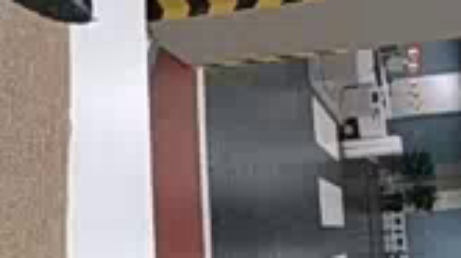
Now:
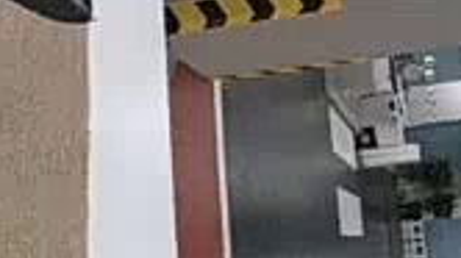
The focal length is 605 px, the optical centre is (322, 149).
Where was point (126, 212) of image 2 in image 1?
[105, 193]
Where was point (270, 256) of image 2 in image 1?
[250, 245]
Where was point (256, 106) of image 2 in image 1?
[239, 96]
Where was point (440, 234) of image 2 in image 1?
[420, 226]
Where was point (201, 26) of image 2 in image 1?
[184, 13]
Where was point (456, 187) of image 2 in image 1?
[437, 179]
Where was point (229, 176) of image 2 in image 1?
[210, 164]
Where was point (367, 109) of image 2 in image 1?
[350, 100]
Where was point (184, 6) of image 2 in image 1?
out of view
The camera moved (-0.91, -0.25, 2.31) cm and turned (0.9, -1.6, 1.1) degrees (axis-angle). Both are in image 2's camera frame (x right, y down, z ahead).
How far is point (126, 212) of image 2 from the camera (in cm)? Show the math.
In image 1: (105, 193)
Lens distortion: small
With the camera's turn undone = (105, 193) rotated by (-0.9, 1.6, -1.1) degrees = (125, 206)
Parallax in y = 206 - 212 = -6 px, too small to triangulate
Depth ≈ 51.9 cm
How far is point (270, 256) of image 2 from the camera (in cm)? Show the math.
In image 1: (250, 245)
Lens distortion: small
With the camera's turn undone = (250, 245) rotated by (-0.9, 1.6, -1.1) degrees = (269, 256)
Parallax in x = 269 - 270 = -1 px, too small to triangulate
Depth ≈ 398.8 cm
